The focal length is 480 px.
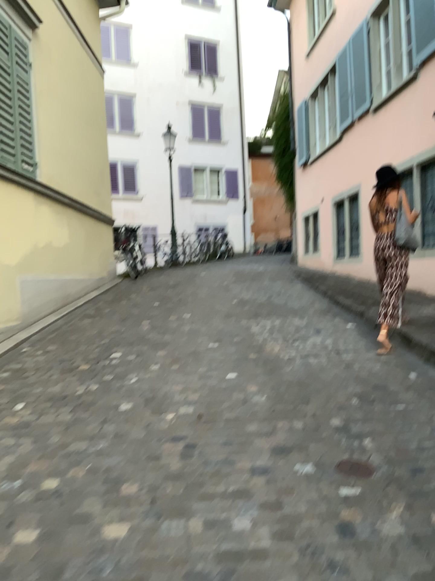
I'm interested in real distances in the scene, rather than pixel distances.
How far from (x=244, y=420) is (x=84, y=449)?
97cm

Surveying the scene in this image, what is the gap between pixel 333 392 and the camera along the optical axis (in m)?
3.41

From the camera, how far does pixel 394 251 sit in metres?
4.49

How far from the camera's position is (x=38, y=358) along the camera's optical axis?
437cm

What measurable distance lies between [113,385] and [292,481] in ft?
5.72

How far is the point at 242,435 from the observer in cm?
279

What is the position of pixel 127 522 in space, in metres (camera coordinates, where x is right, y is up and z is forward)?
(-0.38, -1.00, 2.04)

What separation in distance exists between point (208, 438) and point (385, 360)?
6.31 ft

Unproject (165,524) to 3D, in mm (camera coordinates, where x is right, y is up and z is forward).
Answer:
(-213, -998, 2020)

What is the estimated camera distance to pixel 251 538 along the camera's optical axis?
1.93m

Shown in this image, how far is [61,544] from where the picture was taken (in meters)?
1.90

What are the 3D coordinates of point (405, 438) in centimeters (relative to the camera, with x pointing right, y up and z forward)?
(106, -86, 271)

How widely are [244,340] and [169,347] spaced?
75 centimetres

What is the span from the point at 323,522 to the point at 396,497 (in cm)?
40

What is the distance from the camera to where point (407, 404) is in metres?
3.16

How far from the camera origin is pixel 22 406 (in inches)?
129

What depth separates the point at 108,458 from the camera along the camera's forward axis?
8.41 ft
